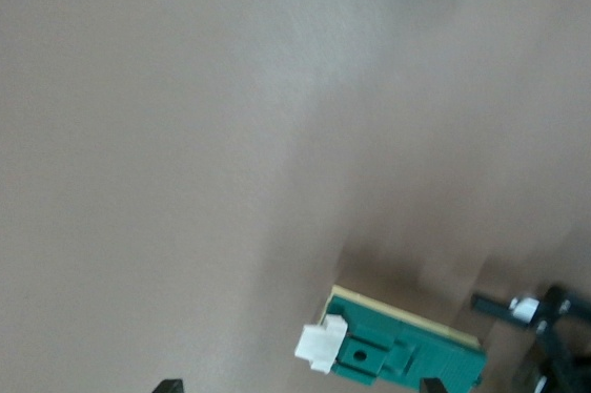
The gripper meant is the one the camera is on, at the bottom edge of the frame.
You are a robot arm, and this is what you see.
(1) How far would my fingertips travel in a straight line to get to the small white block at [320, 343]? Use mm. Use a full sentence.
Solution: The fingertips are 96 millimetres from the small white block at [320, 343].
